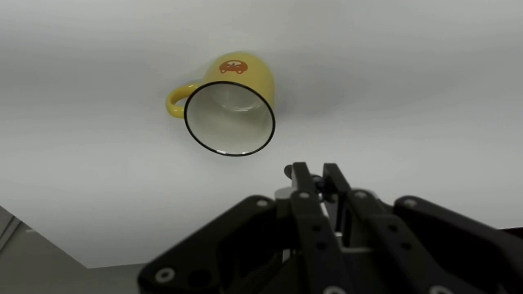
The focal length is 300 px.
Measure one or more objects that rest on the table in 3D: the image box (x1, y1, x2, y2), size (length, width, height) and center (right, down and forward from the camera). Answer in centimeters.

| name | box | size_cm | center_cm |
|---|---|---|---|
| yellow enamel mug | [165, 52, 275, 156] | [12.4, 9.0, 8.7] | [-4.5, -5.5, 34.4] |

